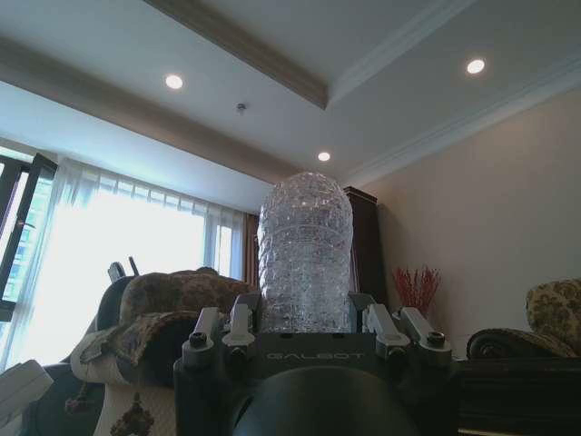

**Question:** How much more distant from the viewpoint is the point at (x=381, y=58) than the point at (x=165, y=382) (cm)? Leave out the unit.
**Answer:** 156

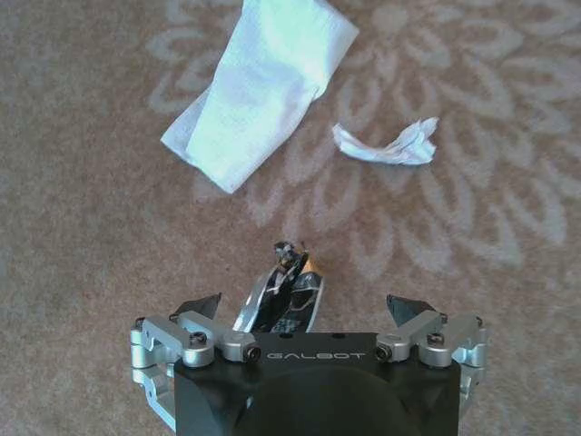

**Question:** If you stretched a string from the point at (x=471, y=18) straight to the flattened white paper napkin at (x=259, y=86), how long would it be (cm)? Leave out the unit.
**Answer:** 19

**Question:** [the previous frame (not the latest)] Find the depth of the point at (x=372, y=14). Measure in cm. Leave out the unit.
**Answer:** 227

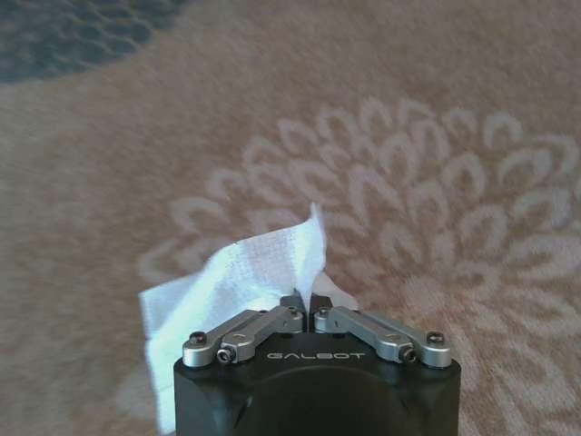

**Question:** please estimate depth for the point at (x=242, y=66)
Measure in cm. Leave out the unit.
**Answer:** 41

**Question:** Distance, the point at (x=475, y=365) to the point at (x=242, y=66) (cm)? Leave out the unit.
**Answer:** 38

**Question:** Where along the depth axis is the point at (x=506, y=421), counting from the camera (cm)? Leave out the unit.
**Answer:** 22

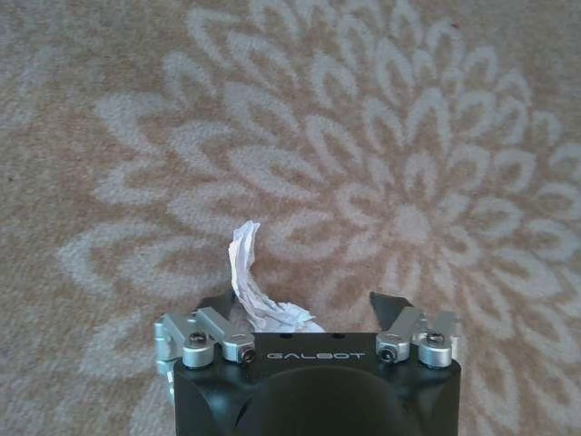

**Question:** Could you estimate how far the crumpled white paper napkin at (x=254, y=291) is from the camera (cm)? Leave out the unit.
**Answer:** 21

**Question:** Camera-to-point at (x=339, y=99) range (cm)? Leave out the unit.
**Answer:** 28

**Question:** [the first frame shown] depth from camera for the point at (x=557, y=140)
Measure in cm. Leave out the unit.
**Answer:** 243

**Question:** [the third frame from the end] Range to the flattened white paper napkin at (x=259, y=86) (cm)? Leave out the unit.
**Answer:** 28

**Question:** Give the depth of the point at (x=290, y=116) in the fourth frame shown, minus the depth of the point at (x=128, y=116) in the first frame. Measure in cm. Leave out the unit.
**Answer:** -257

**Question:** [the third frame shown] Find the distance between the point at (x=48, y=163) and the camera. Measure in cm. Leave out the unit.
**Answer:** 35

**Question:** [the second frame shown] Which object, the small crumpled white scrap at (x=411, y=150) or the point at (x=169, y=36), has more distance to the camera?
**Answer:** point at (x=169, y=36)

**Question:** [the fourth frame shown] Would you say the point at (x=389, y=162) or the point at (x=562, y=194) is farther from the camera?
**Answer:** point at (x=562, y=194)

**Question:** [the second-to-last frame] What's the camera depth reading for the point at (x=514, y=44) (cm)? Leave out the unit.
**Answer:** 42

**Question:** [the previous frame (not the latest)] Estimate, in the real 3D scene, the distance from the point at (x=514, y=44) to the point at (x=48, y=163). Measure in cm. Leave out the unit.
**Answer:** 54

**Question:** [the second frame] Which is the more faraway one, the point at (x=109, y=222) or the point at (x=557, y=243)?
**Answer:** point at (x=109, y=222)

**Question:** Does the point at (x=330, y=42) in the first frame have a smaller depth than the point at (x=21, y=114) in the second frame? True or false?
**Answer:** false

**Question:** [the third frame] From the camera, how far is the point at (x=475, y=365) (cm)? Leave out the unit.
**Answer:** 24

